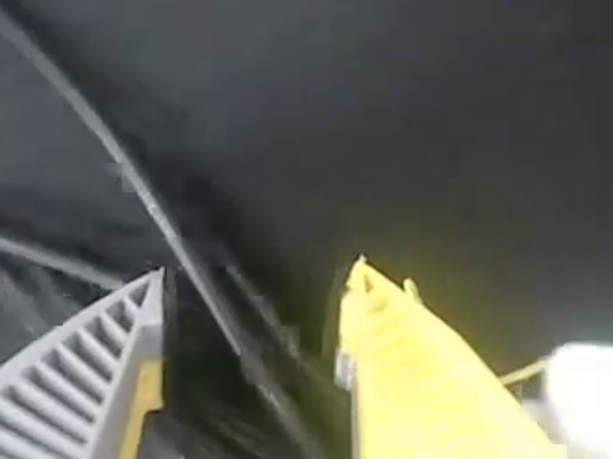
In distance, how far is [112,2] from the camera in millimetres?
127

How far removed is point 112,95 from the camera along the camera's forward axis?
0.423ft

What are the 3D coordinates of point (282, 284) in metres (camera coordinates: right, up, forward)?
(-0.004, -0.008, 0.131)

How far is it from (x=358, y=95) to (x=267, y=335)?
0.040 metres

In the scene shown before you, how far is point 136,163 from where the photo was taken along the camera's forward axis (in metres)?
0.127

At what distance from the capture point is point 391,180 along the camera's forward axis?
126mm

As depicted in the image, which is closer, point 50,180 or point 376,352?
point 376,352

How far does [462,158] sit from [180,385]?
0.057m

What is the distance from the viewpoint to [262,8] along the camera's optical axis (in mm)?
125

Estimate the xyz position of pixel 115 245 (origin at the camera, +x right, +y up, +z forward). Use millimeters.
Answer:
(-30, -3, 132)

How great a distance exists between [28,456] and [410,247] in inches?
2.50

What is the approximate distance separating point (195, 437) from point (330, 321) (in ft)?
0.097

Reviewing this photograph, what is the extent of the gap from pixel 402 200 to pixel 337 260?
13mm

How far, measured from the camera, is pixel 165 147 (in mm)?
129

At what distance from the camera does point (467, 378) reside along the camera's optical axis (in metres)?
0.104

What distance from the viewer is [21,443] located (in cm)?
8.9

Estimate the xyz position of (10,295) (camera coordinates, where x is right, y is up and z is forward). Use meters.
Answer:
(-0.048, -0.011, 0.134)

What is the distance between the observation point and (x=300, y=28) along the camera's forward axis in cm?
12.5

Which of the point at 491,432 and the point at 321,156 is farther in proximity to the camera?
the point at 321,156

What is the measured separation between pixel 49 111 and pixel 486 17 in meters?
0.068

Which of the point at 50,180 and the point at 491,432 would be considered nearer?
the point at 491,432
